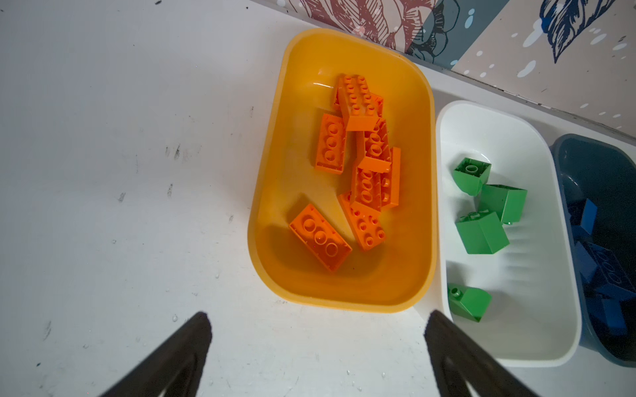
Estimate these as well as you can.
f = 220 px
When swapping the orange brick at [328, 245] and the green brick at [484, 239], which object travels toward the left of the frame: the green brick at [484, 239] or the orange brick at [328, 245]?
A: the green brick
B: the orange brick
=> A
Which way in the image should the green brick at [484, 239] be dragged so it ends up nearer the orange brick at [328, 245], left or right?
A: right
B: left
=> B
